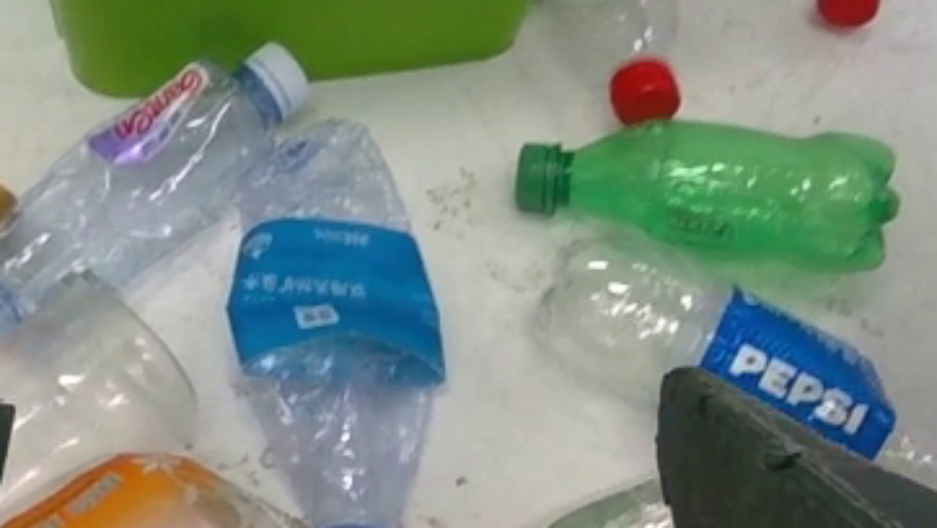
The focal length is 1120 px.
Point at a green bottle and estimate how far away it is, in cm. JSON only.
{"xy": [744, 192], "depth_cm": 47.3}
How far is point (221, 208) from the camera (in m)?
0.493
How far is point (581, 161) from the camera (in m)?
0.503
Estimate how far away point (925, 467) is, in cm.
46.6
